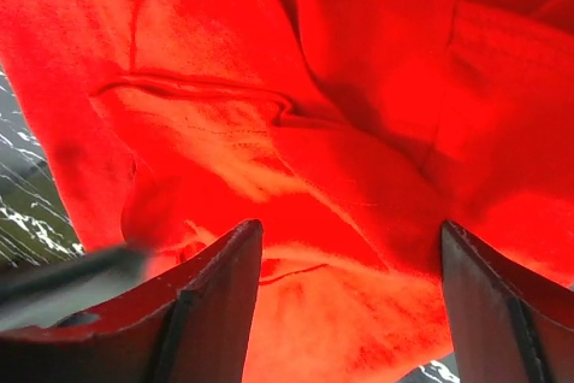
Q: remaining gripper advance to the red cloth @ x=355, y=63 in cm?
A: I'd say 3.6 centimeters.
